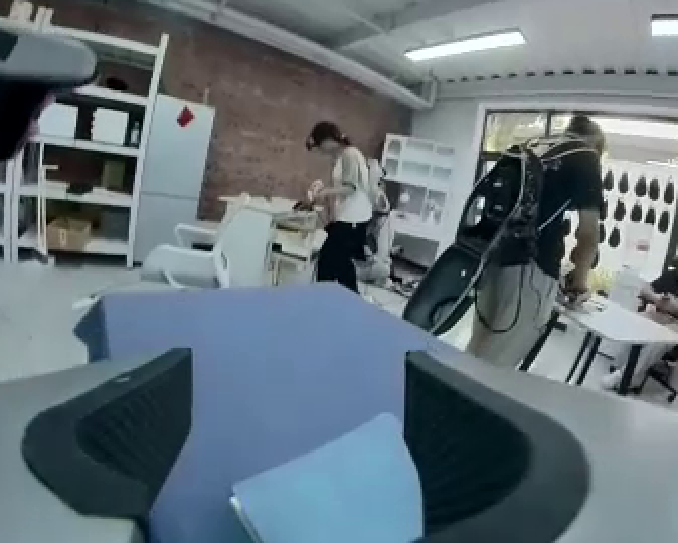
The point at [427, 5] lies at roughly 2.14 meters from the camera.
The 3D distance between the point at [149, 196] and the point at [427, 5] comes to 3.16 meters.
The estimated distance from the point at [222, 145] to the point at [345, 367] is 3.40 meters.
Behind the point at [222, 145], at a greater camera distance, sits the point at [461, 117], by 1.02 meters.
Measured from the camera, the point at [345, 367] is 0.53 meters away.
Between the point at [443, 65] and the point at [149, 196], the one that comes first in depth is the point at [149, 196].
